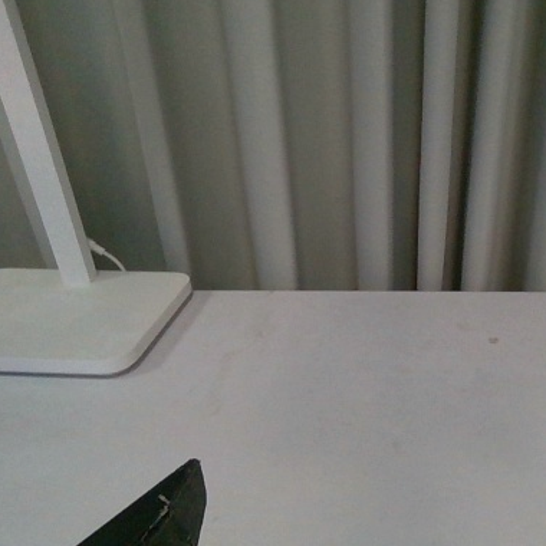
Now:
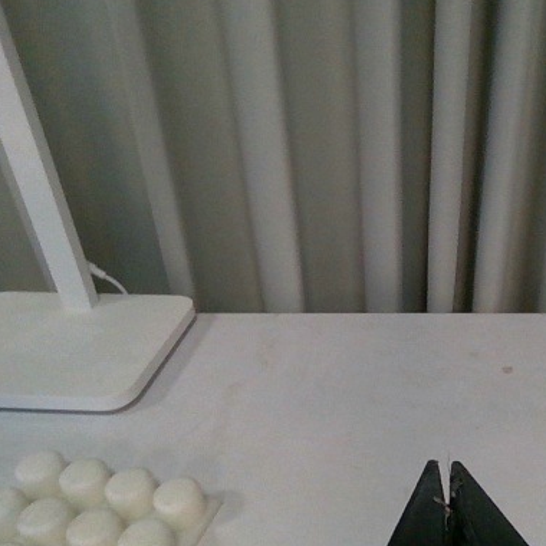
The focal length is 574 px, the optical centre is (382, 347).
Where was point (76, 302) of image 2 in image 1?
[76, 277]
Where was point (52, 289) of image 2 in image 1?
[52, 266]
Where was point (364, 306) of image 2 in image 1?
[356, 288]
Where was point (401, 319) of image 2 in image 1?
[392, 296]
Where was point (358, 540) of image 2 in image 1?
[349, 486]
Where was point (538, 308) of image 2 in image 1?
[523, 289]
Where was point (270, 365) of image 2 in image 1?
[265, 337]
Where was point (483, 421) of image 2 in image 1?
[470, 385]
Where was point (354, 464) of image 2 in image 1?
[345, 422]
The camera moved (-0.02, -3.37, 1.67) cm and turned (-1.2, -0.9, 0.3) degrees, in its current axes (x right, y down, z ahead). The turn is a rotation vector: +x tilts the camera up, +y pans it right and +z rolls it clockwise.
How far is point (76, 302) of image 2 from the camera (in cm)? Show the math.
Same point in image 1: (76, 277)
Lens distortion: small
With the camera's turn undone = (76, 277) rotated by (1.2, 0.9, -0.3) degrees = (86, 267)
Parallax in y = 267 - 302 = -35 px
Pixels from centre = 267 - 347 = -80 px
Depth = (focal length × move down - pixels from centre × move ahead) / parallax = (574 × (-3.37) - (-80) × 1.67) / (-35) = (-1934.38 - (-133.6)) / (-35) = -1800.78 / (-35) = 51.5 cm
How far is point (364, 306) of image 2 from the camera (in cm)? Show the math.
Same point in image 1: (356, 288)
Lens distortion: small
With the camera's turn undone = (356, 288) rotated by (1.2, 0.9, -0.3) degrees = (365, 276)
Parallax in y = 276 - 306 = -30 px
Pixels from centre = 276 - 347 = -71 px
Depth = (focal length × move down - pixels from centre × move ahead) / parallax = (574 × (-3.37) - (-71) × 1.67) / (-30) = (-1934.38 - (-118.57)) / (-30) = -1815.81 / (-30) = 60.5 cm
